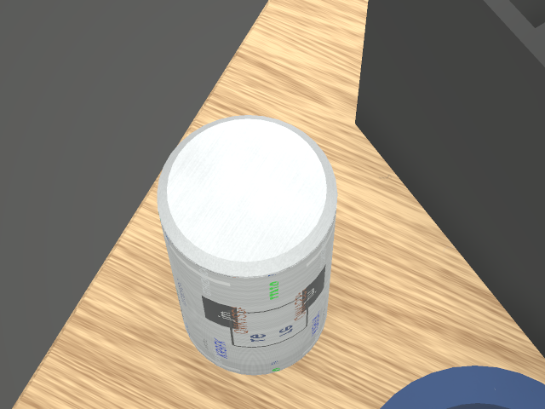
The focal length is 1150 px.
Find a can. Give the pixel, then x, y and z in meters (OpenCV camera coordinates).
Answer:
[249,240], at (-0.008, 0.013, 0.408)

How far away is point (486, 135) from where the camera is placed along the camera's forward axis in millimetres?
447

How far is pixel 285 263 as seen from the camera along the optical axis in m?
0.407

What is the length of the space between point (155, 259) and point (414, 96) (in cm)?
14.4

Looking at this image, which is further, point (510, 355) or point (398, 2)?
point (510, 355)

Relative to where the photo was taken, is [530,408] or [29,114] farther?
[29,114]

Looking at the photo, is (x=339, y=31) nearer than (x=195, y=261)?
No

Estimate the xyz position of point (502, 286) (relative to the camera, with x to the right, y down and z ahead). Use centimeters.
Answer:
(10.3, 3.7, 51.4)

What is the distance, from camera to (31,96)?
57.86 inches

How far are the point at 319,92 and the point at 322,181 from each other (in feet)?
0.545

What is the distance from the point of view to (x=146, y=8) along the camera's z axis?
1528 millimetres

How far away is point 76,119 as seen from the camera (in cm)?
145.4

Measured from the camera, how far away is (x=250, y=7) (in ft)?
5.009

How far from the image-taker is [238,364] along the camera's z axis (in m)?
0.497

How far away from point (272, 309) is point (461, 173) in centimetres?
10.7

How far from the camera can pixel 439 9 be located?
0.426 m

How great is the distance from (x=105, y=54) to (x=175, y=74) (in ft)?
0.321

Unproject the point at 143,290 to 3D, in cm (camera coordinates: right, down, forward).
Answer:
(-6.0, 4.0, 53.1)
